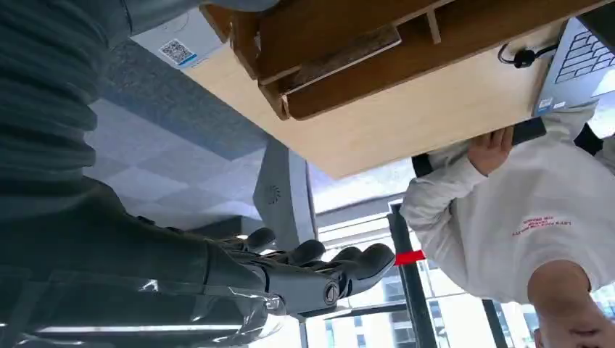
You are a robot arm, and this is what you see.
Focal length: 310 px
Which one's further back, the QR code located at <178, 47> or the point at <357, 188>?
The point at <357, 188>
